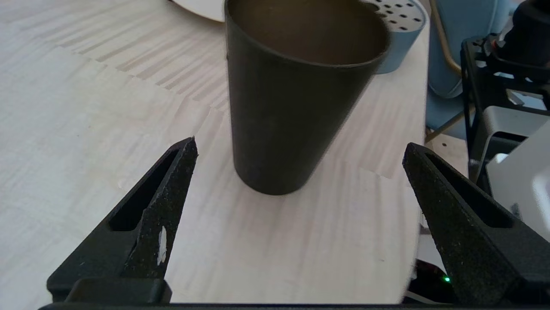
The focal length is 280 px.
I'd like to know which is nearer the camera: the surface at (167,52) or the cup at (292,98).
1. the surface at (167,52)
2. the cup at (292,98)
2
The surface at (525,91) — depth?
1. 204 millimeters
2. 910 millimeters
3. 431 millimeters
3
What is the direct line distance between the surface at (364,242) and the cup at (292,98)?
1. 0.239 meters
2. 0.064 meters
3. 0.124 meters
3
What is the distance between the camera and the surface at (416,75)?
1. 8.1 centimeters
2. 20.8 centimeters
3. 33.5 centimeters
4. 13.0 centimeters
3
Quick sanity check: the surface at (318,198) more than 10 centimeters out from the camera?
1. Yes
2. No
1
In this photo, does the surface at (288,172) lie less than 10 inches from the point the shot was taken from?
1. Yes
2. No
1
